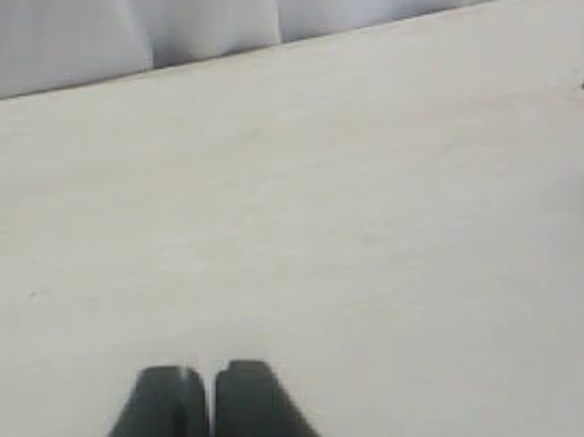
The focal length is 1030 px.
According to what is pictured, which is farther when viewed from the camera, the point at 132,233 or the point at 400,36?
the point at 400,36

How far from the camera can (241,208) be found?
0.528m

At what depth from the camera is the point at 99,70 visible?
0.678m

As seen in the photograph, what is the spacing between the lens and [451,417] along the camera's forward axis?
0.388m

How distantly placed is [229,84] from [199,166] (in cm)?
10.0

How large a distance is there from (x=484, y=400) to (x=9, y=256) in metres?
0.255

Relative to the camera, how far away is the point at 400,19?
70.0 centimetres

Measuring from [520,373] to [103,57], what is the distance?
382 mm

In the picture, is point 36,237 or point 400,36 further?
point 400,36

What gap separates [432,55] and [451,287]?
231 millimetres

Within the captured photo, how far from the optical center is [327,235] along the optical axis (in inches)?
19.53

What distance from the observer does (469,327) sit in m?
0.429

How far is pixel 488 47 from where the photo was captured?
0.639m

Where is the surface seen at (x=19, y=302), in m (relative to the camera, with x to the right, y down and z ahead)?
(-0.130, 0.040, 0.485)

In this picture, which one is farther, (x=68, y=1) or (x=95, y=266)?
(x=68, y=1)

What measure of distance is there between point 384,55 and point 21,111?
23.6 cm

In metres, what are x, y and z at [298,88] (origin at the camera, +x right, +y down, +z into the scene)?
(0.004, -0.079, 0.631)

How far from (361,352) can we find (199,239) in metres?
0.120

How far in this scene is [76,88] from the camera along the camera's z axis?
0.679m

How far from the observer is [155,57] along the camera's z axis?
2.254ft

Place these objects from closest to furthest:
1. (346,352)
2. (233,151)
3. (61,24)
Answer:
1. (346,352)
2. (233,151)
3. (61,24)

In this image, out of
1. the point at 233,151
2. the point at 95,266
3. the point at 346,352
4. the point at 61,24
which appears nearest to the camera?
the point at 346,352

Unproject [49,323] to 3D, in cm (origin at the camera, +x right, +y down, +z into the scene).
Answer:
(-11.2, 4.8, 46.8)
